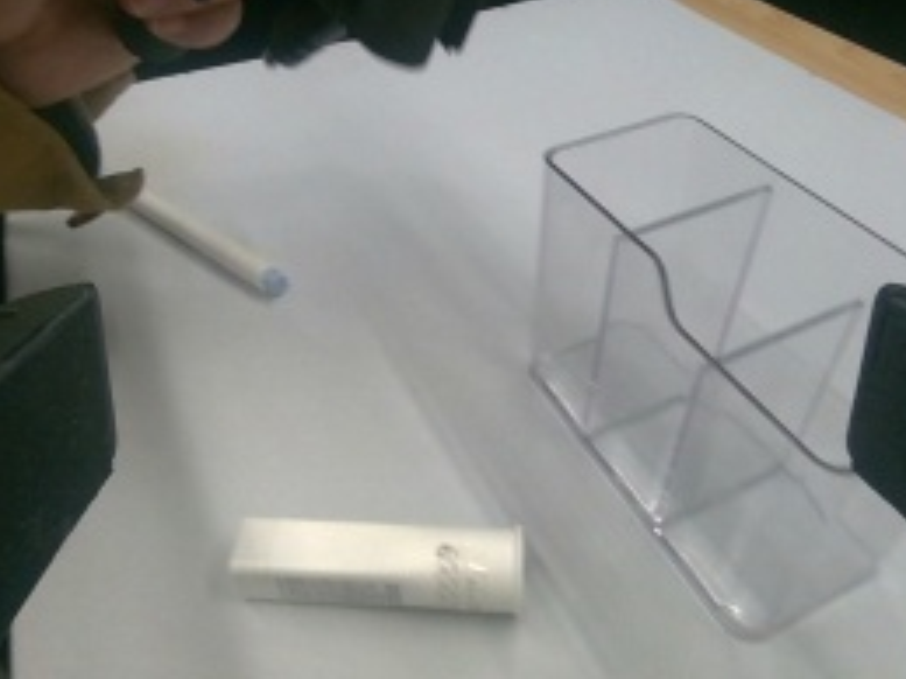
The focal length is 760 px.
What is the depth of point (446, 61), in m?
0.535
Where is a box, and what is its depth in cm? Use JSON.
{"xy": [711, 278], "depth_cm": 25.5}
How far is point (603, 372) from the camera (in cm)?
25.1
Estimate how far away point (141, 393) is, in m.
0.310
